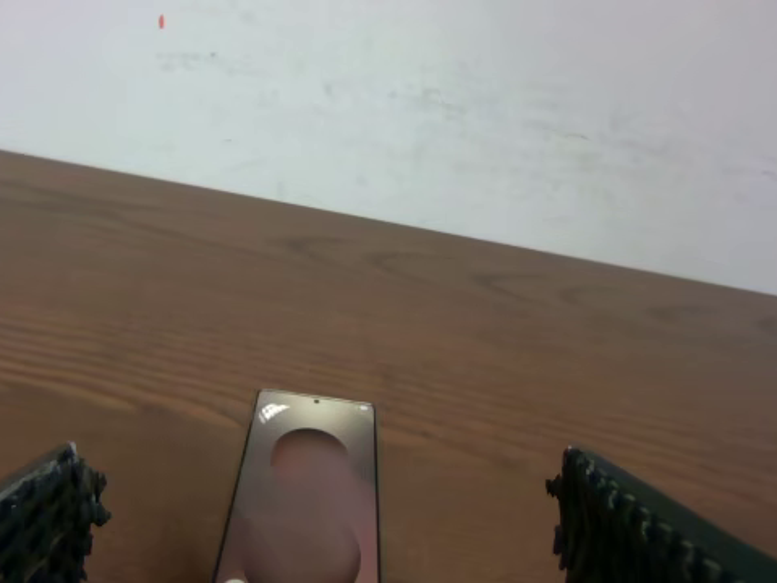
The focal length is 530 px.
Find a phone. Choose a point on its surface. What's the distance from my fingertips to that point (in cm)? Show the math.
Where the fingertips would meet: at (333, 478), depth ≈ 9.5 cm
Phone: at (300, 533), depth ≈ 26.7 cm
Forward = object depth - fingertip depth = 26.7 - 9.5 = 17.2 cm
Right of the fingertips ≈ -1.9 cm
Down from the fingertips ≈ 8.9 cm
Distance = √(forward² + right² + down²) = √(17.2² + (-1.9)² + 8.9²) = 19.5 cm
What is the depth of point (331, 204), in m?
0.604
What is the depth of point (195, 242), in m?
0.492
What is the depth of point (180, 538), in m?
0.253
